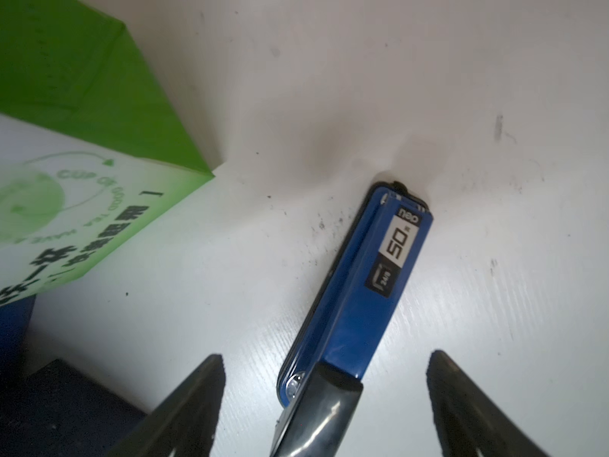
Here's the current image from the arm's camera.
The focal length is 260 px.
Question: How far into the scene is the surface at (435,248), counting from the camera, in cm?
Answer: approximately 16 cm

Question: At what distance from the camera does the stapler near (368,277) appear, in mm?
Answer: approximately 128 mm

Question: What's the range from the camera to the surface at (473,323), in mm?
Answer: approximately 166 mm

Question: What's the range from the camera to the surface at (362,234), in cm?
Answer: approximately 15 cm

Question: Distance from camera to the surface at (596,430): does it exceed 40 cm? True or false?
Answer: false

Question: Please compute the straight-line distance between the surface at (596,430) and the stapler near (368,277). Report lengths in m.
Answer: approximately 0.20 m

